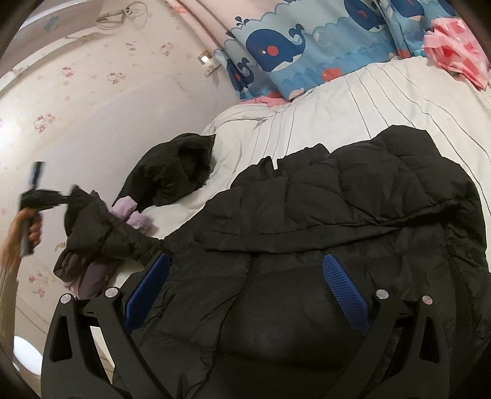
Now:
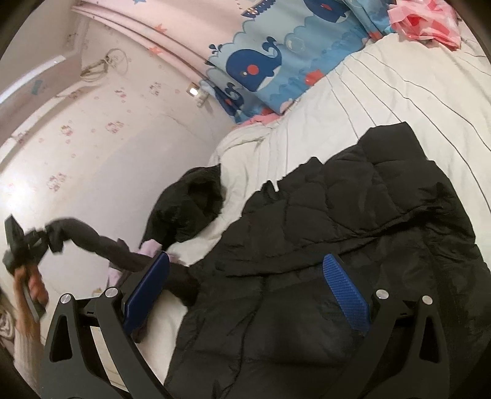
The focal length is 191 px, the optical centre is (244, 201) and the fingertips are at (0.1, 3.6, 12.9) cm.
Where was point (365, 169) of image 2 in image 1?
[389, 157]
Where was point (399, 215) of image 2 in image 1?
[429, 205]
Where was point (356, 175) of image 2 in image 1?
[379, 162]
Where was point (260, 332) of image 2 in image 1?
[246, 321]
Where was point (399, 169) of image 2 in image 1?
[429, 162]
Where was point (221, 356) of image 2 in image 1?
[192, 344]
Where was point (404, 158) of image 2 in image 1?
[430, 156]
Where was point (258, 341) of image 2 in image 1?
[240, 331]
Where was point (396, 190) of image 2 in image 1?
[428, 180]
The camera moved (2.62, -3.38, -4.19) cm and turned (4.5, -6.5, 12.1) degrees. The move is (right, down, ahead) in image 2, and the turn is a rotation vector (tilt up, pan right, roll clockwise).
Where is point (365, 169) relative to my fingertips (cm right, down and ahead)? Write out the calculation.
Same point in image 1: (389, 157)
Lens distortion: too large to triangulate
Estimated depth ≈ 19.7 cm
Right of the camera ≈ 14.7 cm
Down from the camera ≈ -3.9 cm
Offset = (right, down, depth) - fingertips = (14.7, -3.9, 19.7) - (0.1, 3.6, 12.9) = (14.6, -7.5, 6.8) cm
Between the fingers? no
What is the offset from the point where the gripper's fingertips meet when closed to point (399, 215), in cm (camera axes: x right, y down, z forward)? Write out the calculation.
Same point in image 1: (429, 205)
Lens distortion: too large to triangulate
Estimated depth ≈ 12.5 cm
Right of the camera ≈ 13.5 cm
Down from the camera ≈ 1.2 cm
Offset = (right, down, depth) - fingertips = (13.5, 1.2, 12.5) - (0.1, 3.6, 12.9) = (13.4, -2.4, -0.4) cm
Between the fingers? no
